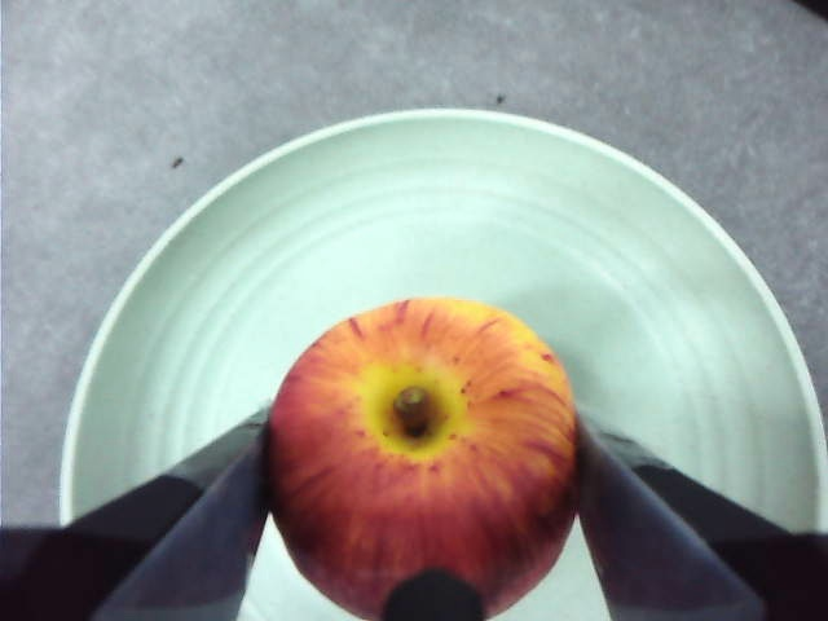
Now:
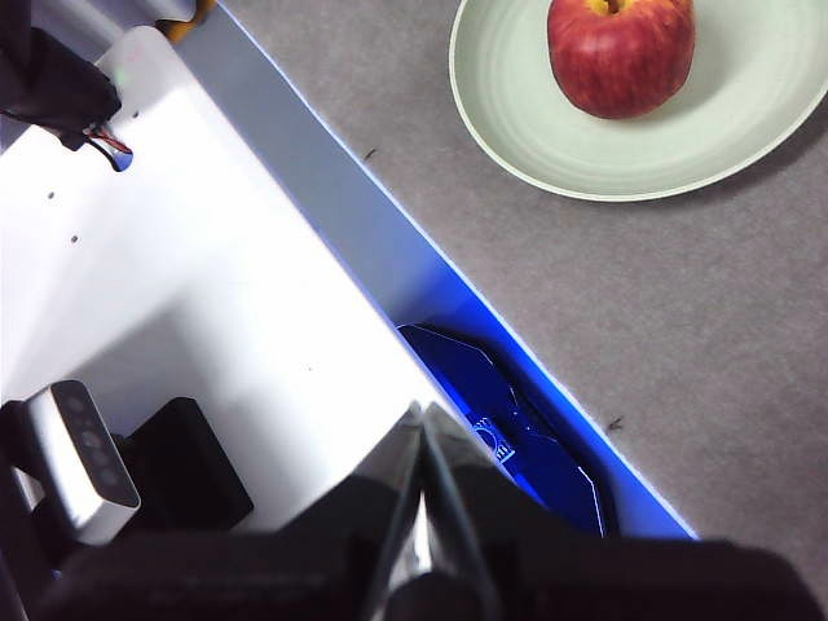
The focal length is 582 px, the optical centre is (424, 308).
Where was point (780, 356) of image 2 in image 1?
out of view
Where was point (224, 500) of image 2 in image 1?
out of view
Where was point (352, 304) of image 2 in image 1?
out of view
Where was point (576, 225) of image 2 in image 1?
out of view
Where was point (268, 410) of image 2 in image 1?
out of view
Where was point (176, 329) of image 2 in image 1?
out of view
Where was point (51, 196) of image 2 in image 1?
out of view
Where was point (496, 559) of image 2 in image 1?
on the gripper
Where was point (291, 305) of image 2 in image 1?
out of view
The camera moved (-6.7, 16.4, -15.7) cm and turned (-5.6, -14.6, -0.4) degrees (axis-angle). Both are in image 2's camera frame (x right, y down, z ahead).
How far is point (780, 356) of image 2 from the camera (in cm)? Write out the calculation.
Same point in image 1: out of view, so can't triangulate
Depth ≈ 27.2 cm
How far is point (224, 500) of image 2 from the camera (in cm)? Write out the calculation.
Same point in image 1: out of view, so can't triangulate
Depth ≈ 33.7 cm
